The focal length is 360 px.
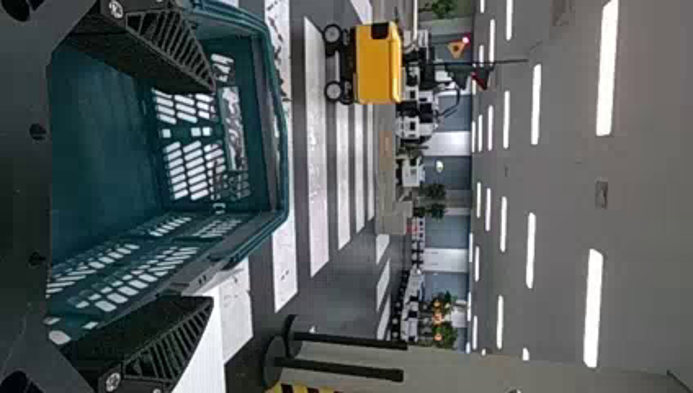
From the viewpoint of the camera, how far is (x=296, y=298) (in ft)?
9.319

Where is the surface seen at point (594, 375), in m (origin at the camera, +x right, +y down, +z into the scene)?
(1.735, 1.269, 2.462)

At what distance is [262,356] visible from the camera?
2275mm

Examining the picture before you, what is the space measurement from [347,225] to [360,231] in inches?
31.60

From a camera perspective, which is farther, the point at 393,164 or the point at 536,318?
the point at 393,164

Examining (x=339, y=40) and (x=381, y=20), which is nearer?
(x=339, y=40)

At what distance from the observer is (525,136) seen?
20.749 ft

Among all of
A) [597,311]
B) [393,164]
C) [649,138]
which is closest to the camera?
[649,138]

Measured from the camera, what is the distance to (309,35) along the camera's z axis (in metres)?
3.066

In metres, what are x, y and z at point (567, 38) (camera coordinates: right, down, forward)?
(2.787, -1.970, 4.424)

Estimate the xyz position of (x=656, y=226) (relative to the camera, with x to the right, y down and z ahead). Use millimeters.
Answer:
(2322, 240, 2634)

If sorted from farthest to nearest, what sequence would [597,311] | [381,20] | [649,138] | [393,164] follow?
[393,164], [381,20], [597,311], [649,138]

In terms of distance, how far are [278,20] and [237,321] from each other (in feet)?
6.498

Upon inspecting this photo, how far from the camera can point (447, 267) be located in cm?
1415.1

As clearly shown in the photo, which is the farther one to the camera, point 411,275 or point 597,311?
point 411,275

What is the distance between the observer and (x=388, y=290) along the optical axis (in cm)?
845.8

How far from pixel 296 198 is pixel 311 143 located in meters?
0.587

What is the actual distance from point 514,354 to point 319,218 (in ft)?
18.289

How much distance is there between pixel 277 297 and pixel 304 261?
22.00 inches

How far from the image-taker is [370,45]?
333.0 centimetres

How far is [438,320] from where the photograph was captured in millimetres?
10346

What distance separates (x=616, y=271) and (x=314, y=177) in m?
2.856

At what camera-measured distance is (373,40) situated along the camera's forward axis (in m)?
3.310
